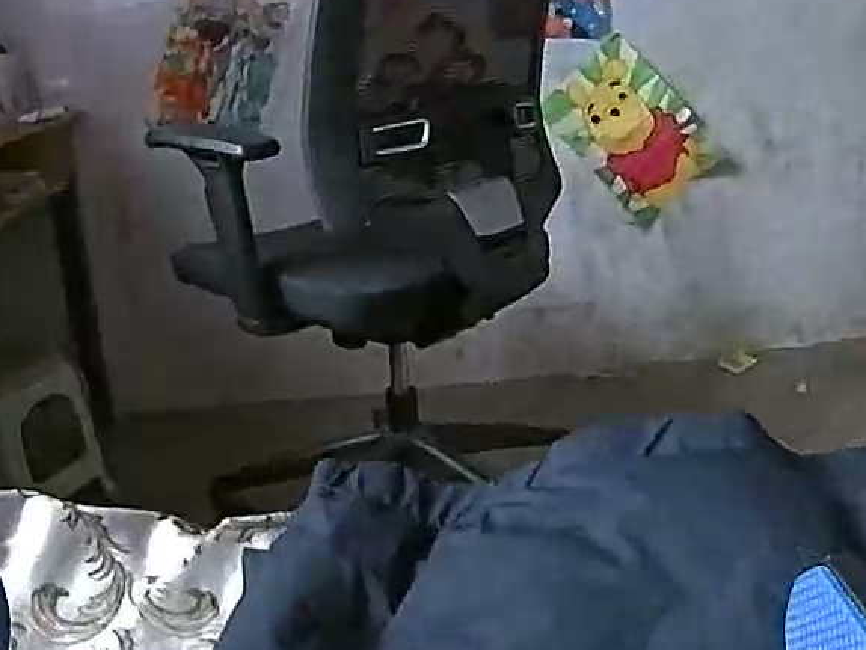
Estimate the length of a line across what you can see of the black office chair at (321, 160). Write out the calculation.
Physical span ≈ 53.6 cm
Endpoints: (177, 155), (559, 169)
Span in the image = √((559 - 177)² + (169 - 155)²) = 382 px
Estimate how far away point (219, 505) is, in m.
1.571
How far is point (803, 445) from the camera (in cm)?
164.1
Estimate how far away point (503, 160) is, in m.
1.241
